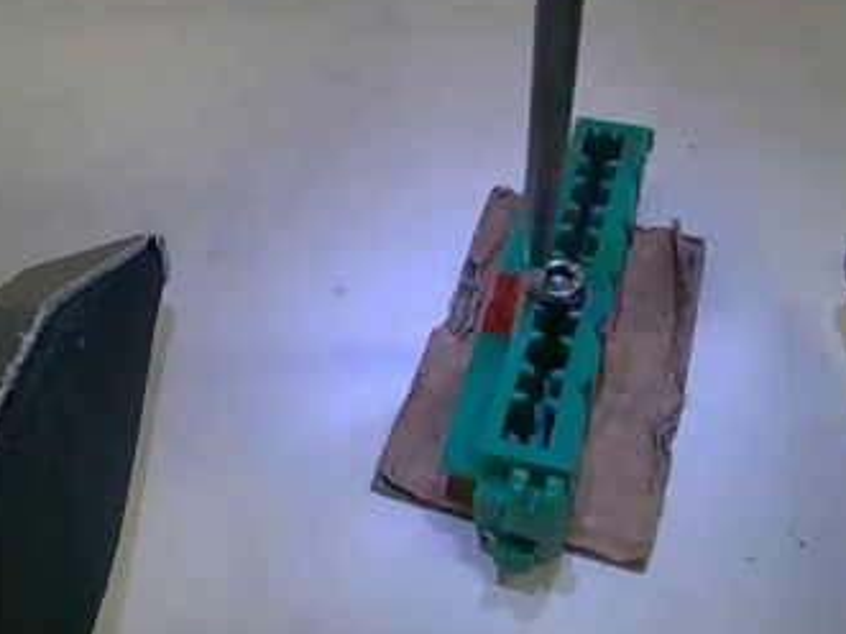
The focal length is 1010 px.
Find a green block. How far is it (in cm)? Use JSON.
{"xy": [520, 420], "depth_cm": 8.9}
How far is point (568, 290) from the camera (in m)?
0.093
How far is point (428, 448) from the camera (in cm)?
10.0
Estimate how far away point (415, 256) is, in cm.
11.6
